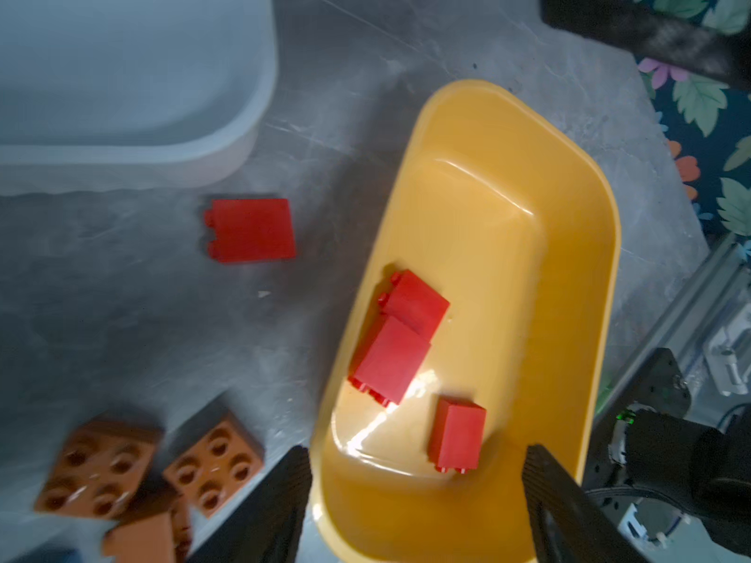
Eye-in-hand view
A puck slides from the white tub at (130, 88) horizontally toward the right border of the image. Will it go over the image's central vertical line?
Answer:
Yes
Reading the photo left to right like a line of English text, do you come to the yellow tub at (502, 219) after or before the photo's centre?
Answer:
After
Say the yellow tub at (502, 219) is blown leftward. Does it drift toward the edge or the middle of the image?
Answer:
The middle
